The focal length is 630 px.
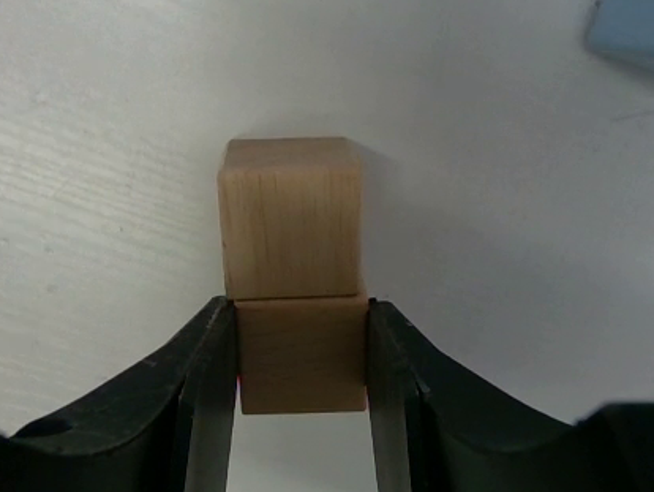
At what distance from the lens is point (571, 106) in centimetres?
15.6

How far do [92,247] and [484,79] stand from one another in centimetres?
10.7

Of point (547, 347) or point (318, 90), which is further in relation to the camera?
point (547, 347)

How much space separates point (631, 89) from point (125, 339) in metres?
0.15

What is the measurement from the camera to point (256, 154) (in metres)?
0.14

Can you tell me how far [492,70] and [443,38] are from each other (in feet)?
0.05

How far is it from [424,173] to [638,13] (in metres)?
0.06

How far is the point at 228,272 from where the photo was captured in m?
0.13

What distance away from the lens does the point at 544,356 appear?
7.20 inches

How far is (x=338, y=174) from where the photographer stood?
127 mm

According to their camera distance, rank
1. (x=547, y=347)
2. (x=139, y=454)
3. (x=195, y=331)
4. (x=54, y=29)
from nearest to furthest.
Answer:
(x=139, y=454) → (x=195, y=331) → (x=54, y=29) → (x=547, y=347)

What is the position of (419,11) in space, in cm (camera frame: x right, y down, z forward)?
(2.2, -5.5, 14.4)

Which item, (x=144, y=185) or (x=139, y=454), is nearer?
(x=139, y=454)

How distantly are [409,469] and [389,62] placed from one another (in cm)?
9.8

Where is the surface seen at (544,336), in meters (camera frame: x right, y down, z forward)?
(0.062, 0.026, 0.180)

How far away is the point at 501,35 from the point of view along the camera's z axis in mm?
148

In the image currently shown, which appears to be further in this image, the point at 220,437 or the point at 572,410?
the point at 572,410

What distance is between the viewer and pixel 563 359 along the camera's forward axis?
0.603 feet

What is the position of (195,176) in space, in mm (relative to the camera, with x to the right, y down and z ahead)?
(-33, -17, 153)

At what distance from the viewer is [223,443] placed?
0.12 metres

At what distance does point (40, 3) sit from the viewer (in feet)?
0.44

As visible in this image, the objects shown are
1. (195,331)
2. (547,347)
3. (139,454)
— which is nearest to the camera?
(139,454)

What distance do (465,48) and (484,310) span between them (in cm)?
7.1
